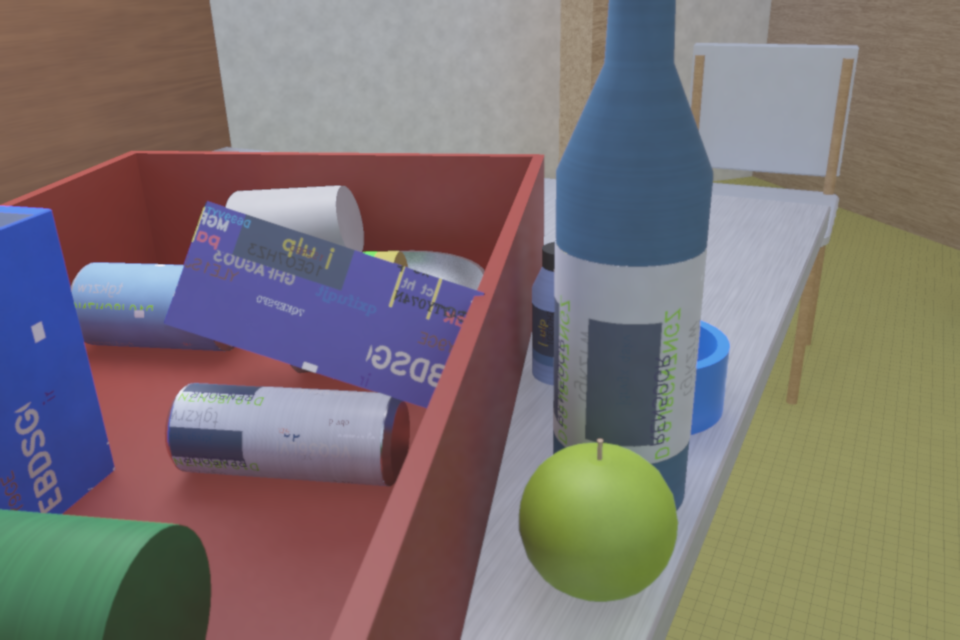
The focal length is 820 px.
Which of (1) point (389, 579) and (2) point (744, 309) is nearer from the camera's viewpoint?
(1) point (389, 579)

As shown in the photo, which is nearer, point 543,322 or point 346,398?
point 346,398

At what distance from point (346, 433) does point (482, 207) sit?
13.85 inches

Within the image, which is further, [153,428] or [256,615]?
[153,428]

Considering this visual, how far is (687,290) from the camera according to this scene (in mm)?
396

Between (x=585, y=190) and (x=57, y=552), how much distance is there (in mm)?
258

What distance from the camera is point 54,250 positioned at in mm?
439

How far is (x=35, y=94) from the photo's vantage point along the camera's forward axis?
106.4cm

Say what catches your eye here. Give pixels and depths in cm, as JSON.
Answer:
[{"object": "can", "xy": [288, 433], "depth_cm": 45.8}]

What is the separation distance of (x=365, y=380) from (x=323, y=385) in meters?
0.17

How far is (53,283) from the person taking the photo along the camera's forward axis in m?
0.44

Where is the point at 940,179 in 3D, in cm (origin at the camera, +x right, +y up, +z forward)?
(179.1, 54.6, 319.3)

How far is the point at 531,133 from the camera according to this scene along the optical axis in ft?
12.33

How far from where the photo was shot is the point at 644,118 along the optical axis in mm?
368

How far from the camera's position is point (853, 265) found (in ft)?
9.99

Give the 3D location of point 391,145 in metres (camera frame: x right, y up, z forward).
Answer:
(-0.383, 0.756, 3.556)

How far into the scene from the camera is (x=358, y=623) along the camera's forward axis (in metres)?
0.22

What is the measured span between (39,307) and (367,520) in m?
0.21
